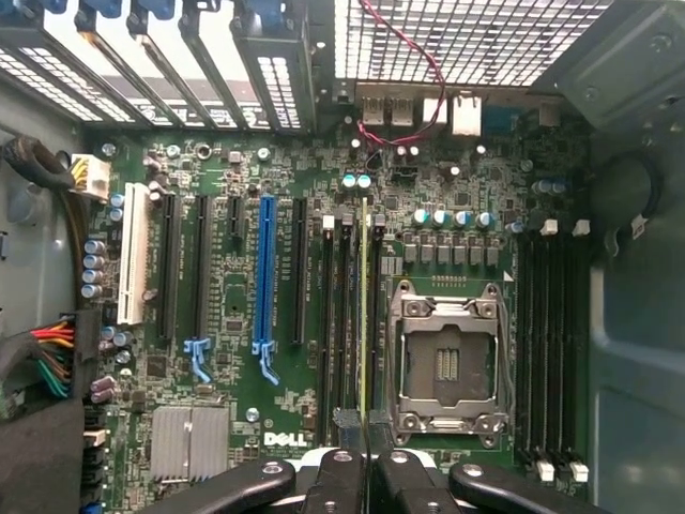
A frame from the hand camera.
the depth at the point at (455, 339) (centimeters)? 26.5
Where in the image can you see the motherboard? (231, 310)
At what distance from the camera does the finned heatsink appear (centimeters)? 25.5
Can the camera see the DELL marking right now? yes
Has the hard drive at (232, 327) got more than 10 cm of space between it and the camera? no hard drive in this image
What's the distance between the CPU socket at (446, 358) and the point at (592, 56) (centimeters)? 17.9
